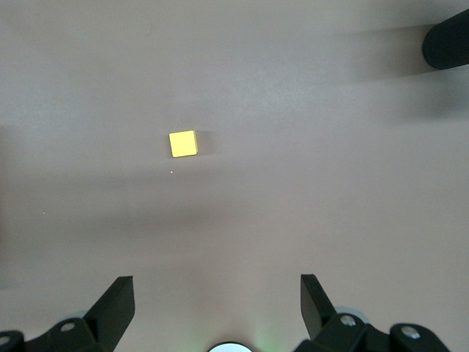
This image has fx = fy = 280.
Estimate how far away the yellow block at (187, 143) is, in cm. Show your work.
Actual span ≈ 5.3 cm
Edge pixels: (171, 145), (196, 142)
Span in the image = sqrt((196 - 171)^2 + (145 - 142)^2) = 25 px
Distance from the camera = focal length * actual span / span in the image = 280 * 5.3 / 25 = 59.4 cm
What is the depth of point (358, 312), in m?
0.713
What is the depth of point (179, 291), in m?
0.697
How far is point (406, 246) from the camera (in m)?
0.684
